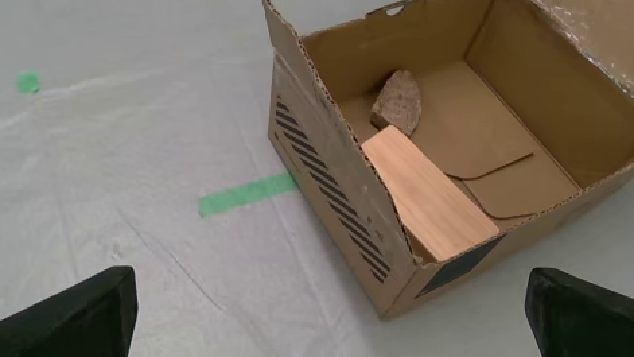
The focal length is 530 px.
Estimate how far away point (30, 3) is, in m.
0.535
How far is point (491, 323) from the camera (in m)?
0.407
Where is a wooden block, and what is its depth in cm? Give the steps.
Location: (397, 104)
Edges: (379, 96), (420, 106)
Span in pixels = sqrt((420 - 379)^2 + (106 - 96)^2) = 42 px
True span ≈ 4.0 cm
Depth = focal length * true span / span in pixels = 530 * 4.0 / 42 = 50.5 cm
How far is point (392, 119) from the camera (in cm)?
46.5
